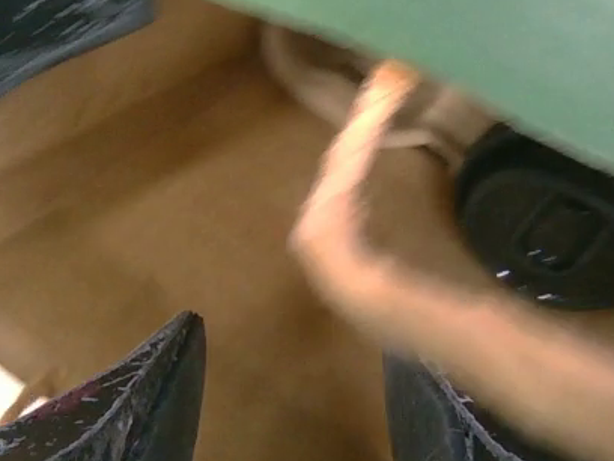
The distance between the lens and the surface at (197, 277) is 205 millimetres.
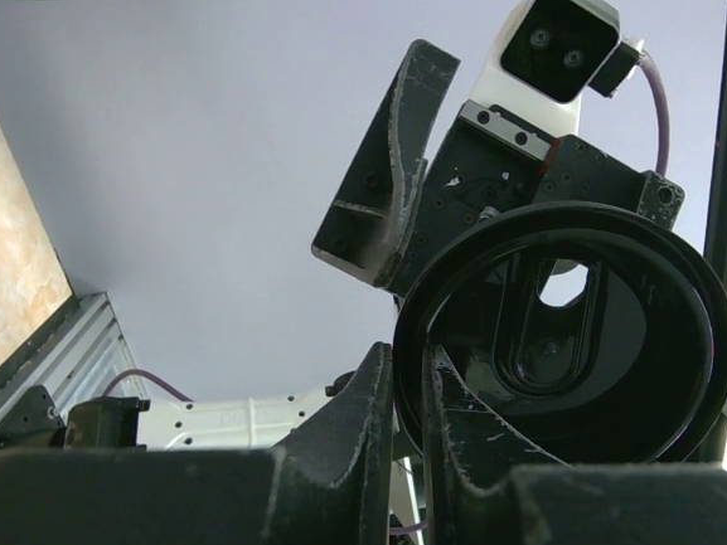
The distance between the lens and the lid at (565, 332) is 158 millimetres.
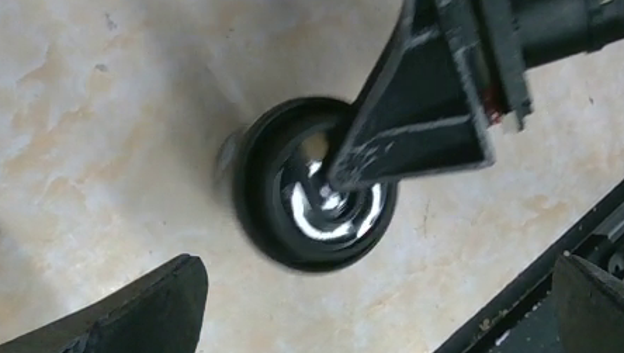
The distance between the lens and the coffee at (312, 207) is 290 millimetres.
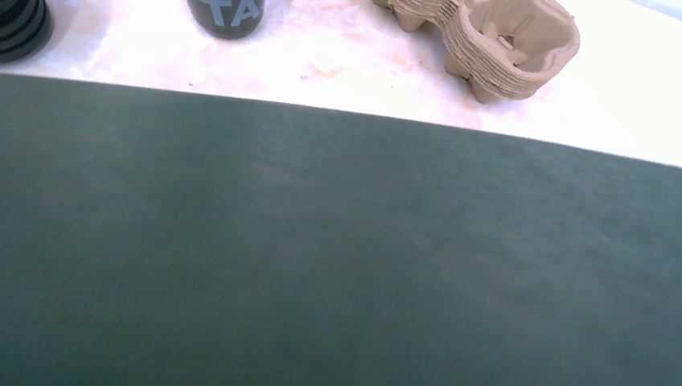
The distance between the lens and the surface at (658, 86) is 420 millimetres.
